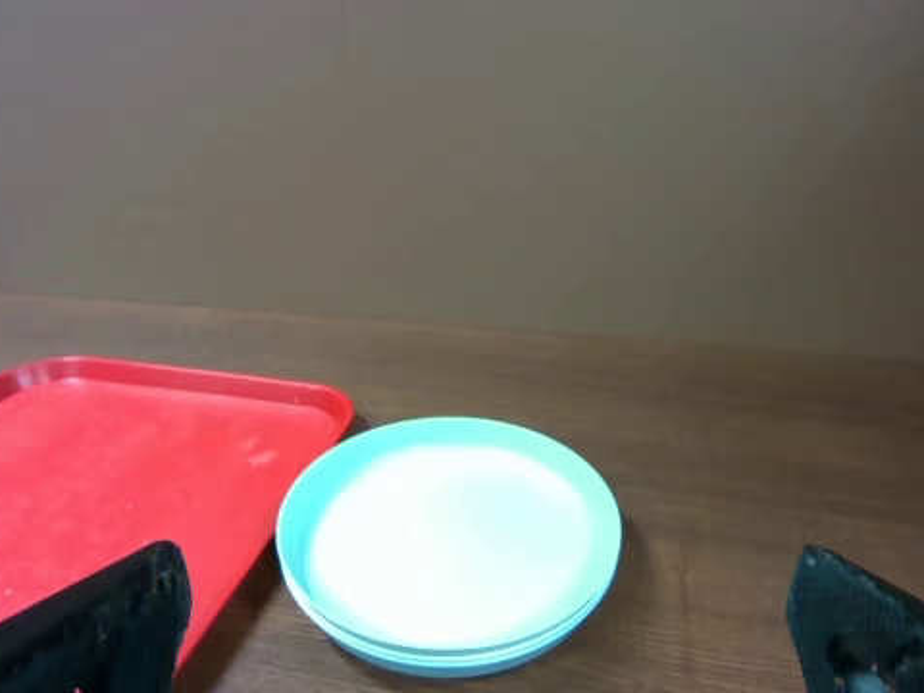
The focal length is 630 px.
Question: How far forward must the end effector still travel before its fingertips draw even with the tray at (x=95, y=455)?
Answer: approx. 27.2cm

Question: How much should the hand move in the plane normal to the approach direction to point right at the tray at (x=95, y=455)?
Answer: left by 26.5cm / down by 16.8cm

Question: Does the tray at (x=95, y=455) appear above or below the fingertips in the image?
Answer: above

